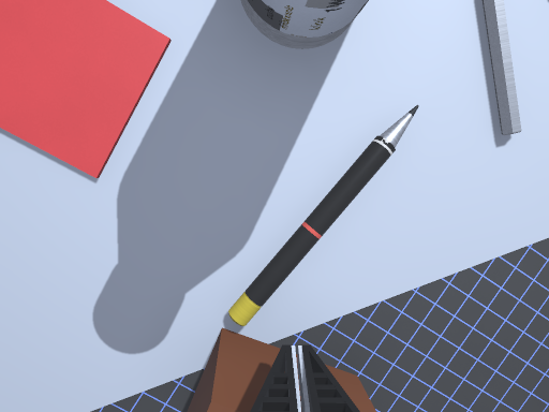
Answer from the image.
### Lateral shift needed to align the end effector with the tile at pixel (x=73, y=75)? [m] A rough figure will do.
left: 0.09 m

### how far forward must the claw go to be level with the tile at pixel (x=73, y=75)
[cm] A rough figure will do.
4 cm

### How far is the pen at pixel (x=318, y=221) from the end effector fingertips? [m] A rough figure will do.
0.06 m

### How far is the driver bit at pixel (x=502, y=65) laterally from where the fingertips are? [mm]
right: 95 mm

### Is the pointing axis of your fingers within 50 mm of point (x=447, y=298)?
no

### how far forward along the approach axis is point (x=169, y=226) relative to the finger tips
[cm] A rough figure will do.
4 cm

